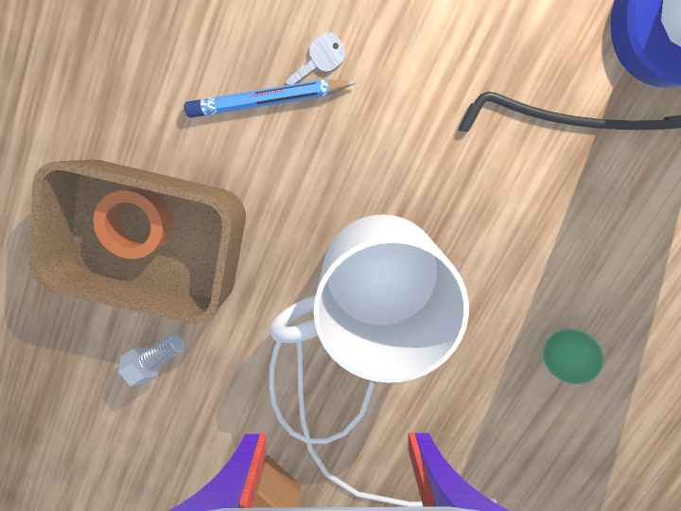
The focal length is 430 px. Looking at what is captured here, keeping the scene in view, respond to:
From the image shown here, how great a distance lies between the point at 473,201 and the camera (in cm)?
30.6

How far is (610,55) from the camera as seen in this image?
280 millimetres

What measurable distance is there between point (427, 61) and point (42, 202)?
26.9cm

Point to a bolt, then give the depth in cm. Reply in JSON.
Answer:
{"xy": [148, 360], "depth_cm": 32.3}

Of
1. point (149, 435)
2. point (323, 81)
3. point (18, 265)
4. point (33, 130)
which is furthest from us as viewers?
point (149, 435)

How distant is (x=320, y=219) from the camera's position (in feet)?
1.024

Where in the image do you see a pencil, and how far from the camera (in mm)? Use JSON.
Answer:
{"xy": [264, 97], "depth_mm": 283}

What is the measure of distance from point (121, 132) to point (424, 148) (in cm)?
21.4

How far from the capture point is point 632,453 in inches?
13.93

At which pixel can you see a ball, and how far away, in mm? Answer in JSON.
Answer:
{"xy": [573, 357], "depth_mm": 295}

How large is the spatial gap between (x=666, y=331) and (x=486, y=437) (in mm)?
161

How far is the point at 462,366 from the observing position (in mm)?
338

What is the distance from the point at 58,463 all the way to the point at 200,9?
387mm

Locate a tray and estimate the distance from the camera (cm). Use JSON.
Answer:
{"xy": [150, 277], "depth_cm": 32.4}

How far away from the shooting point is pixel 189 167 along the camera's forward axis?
1.001 feet

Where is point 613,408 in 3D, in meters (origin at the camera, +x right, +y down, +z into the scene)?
(0.221, 0.124, 0.344)

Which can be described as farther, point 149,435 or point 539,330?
point 149,435

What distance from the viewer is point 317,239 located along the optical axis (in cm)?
31.6

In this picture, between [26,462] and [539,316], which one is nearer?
[539,316]

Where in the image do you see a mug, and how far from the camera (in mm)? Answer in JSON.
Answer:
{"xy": [383, 302], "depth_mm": 322}

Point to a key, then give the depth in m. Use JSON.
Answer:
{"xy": [321, 57], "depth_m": 0.281}

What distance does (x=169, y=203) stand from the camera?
0.309 metres

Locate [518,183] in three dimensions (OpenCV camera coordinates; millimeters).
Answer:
(127, -51, 302)
